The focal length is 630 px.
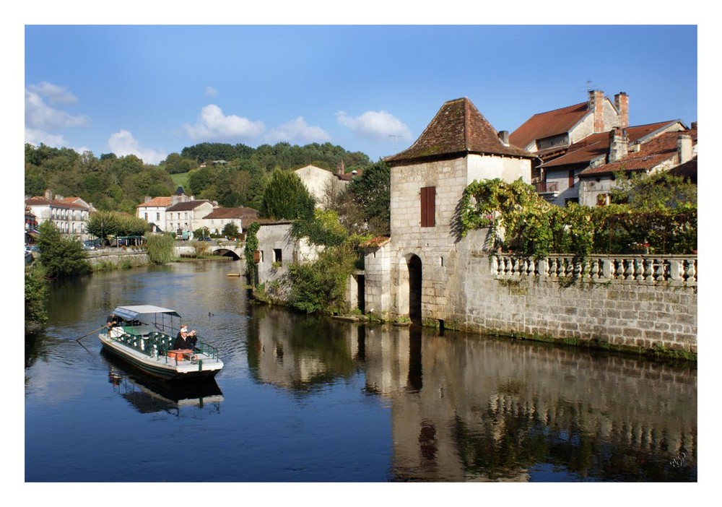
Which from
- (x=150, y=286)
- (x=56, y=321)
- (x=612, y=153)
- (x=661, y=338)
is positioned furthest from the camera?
(x=150, y=286)

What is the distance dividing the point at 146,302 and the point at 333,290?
11.3 m

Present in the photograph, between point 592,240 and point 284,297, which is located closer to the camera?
point 592,240

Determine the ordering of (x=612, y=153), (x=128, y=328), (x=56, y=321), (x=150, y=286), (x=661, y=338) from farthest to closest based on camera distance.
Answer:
(x=150, y=286)
(x=612, y=153)
(x=56, y=321)
(x=128, y=328)
(x=661, y=338)

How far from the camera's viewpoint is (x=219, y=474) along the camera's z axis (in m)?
11.3

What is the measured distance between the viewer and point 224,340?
76.9 feet

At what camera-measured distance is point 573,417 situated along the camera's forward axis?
13.9 meters

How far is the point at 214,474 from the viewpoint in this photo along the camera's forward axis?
37.0 ft

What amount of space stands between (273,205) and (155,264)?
26273 mm

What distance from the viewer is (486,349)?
20.3 meters

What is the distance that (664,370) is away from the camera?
16.7m

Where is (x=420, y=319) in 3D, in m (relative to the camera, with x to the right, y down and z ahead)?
(2.40, 2.66, 25.50)

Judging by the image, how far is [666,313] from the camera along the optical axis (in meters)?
17.6

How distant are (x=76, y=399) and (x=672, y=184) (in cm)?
2424

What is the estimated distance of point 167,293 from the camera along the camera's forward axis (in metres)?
37.6

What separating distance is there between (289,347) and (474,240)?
24.8 feet

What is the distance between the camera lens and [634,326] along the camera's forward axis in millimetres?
18297

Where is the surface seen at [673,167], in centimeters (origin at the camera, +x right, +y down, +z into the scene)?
(1560, -431, 3161)

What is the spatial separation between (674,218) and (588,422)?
8.27 meters

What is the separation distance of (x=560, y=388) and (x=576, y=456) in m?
4.16

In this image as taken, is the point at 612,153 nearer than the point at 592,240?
No

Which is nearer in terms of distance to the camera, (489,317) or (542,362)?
(542,362)

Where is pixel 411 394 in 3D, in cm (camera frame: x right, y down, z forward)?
(129, 359, 1609)
